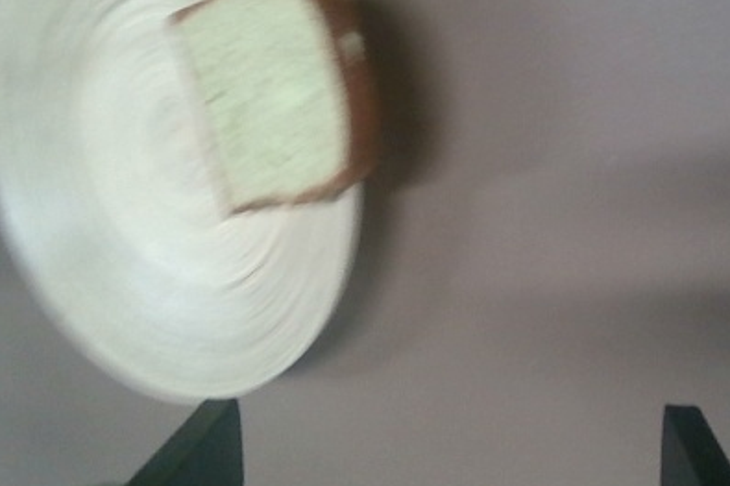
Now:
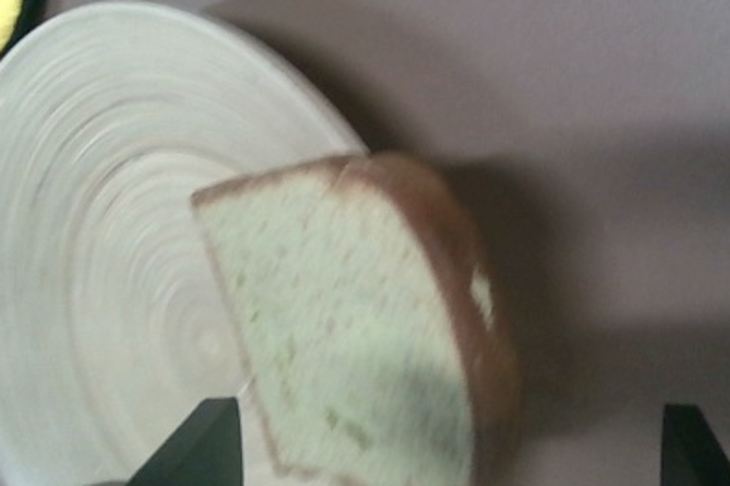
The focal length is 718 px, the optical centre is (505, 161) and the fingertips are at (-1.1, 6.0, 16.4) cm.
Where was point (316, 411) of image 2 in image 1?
[255, 151]
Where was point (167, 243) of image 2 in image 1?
[149, 65]
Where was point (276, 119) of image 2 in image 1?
out of view
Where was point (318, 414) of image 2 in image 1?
[256, 153]
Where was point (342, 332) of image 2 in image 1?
[269, 87]
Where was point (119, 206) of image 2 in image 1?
[114, 36]
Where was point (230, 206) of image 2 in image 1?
[198, 15]
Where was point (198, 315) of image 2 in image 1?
[171, 119]
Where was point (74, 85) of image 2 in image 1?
out of view
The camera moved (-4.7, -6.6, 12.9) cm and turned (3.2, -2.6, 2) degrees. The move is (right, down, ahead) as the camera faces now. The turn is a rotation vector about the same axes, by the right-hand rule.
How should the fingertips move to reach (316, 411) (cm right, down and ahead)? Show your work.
Same point in image 1: (255, 151)
Lens distortion: small
Without the rotation = (255, 151) rotated by (-3.2, 2.6, -2) degrees = (291, 199)
Shift in y = 199 - 411 = -212 px
Pixels from centre = 199 - 161 = 38 px
Depth = (focal length * move down - pixels from centre * move ahead) / shift = (718 * (-6.6) - 38 * 12.9) / (-212) = (-4738.8 - 490.2) / (-212) = -5229 / (-212) = 24.7 cm
Right of the camera = (x - centre x) * depth / focal length = (316 - 505) * 24.7 / 718 = -6.5 cm
Down from the camera = (y - centre y) * depth / focal length = (411 - 161) * 24.7 / 718 = 8.6 cm
Offset = (right, down, depth) - fingertips = (-6.5, 8.6, 24.7) - (-1.1, 6.0, 16.4) = (-5.4, 2.6, 8.3) cm
Between the fingers? no
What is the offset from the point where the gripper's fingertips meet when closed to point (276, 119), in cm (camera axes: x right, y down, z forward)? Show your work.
Same point in image 1: out of view, so can't triangulate
Depth ≈ 25.6 cm
Right of the camera = (x - centre x) * depth / focal length = (276 - 505) * 25.6 / 718 = -8.2 cm
Down from the camera = (y - centre y) * depth / focal length = (119 - 161) * 25.6 / 718 = -1.5 cm
Offset = (right, down, depth) - fingertips = (-8.2, -1.5, 25.6) - (-1.1, 6.0, 16.4) = (-7.1, -7.5, 9.2) cm
Between the fingers? no
